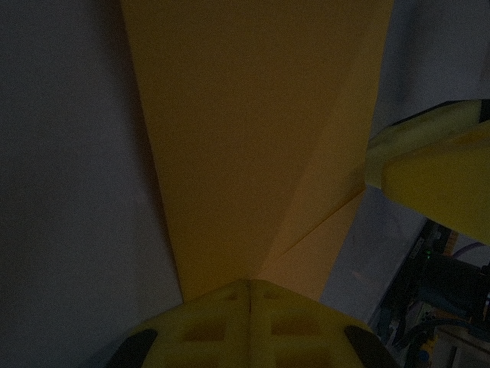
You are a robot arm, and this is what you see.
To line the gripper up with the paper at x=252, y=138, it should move 0.0 centimetres right and 5.0 centimetres up.
